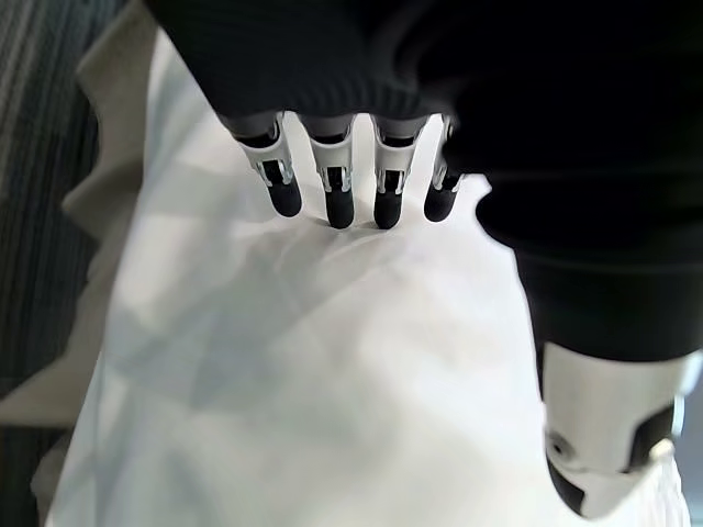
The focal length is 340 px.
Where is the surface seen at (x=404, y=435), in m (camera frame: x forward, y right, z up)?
(0.161, 0.021, -0.071)

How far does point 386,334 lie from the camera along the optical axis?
0.174 metres

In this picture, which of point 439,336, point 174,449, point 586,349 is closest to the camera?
point 586,349

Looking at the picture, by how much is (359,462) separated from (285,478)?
3.3 centimetres

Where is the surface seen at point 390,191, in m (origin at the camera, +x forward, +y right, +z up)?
(0.155, 0.014, 0.042)

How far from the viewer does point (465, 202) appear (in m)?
0.193

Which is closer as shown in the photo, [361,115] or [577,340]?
[577,340]

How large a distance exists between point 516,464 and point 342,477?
0.278 ft

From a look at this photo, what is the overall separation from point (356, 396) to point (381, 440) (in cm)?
2.2

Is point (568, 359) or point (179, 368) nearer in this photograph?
point (568, 359)

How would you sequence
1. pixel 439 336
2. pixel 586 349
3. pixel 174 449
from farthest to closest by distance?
pixel 439 336 → pixel 174 449 → pixel 586 349

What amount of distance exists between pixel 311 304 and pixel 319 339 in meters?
0.018

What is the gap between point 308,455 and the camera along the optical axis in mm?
153

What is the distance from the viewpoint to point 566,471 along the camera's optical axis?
7.8 centimetres

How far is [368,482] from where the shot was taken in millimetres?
153

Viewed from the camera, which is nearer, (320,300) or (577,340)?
(577,340)

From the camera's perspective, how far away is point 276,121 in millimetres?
113

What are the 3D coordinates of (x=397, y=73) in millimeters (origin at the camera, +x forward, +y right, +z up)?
(62, 7, 38)

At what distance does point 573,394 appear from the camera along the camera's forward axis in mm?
67

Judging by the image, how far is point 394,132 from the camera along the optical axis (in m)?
0.118

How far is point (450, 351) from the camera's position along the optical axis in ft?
0.585

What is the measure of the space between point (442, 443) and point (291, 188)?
0.445 ft

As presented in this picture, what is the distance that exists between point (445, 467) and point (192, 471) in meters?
0.111
